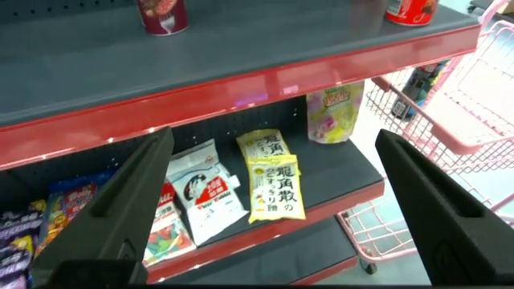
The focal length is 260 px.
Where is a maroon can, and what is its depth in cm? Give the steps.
Position in the image: (163, 12)
Edge pixels: (142, 17), (186, 17)
Apparent size = 186 - 142 = 44 px
Real size ≈ 6.1 cm
Depth = focal length × real size / apparent size = 260 × 6.1 / 44 = 36.0 cm
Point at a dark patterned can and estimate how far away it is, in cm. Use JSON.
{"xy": [409, 12], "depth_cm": 37.5}
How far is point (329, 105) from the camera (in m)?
0.719
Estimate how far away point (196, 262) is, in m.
0.581
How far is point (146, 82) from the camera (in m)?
0.287
